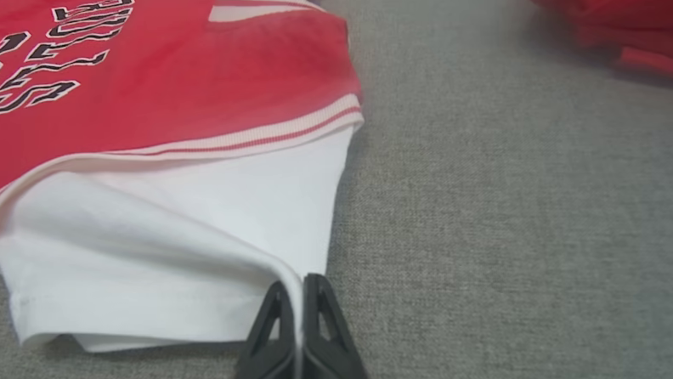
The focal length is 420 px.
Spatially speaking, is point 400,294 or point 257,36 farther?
point 257,36

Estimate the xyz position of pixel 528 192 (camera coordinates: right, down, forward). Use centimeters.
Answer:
(6.4, 0.2, 14.9)

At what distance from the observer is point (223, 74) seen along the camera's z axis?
0.644 feet

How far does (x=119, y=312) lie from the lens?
4.64 inches

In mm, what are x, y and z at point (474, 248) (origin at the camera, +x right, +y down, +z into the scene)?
(43, 19, 135)

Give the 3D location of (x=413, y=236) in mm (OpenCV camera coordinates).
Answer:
(25, 16, 139)

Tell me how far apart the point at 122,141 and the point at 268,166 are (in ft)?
0.22

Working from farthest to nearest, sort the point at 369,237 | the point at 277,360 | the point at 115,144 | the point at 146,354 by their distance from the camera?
1. the point at 115,144
2. the point at 369,237
3. the point at 146,354
4. the point at 277,360

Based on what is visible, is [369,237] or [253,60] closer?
[369,237]

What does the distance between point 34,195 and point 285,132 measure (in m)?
0.09

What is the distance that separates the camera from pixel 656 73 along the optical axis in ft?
0.62

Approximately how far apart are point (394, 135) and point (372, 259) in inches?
2.26

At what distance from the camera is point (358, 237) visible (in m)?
0.14

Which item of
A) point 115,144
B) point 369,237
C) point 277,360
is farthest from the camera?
point 115,144

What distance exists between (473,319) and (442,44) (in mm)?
143

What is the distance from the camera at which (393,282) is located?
12.9cm

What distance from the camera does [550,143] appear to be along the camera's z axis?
0.538ft

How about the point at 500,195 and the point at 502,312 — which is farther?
the point at 500,195

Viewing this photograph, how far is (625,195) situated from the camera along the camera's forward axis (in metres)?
0.15

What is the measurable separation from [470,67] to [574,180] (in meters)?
0.07

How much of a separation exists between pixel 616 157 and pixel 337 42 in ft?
0.37

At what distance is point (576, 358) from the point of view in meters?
0.11

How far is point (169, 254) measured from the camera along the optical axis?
0.403ft
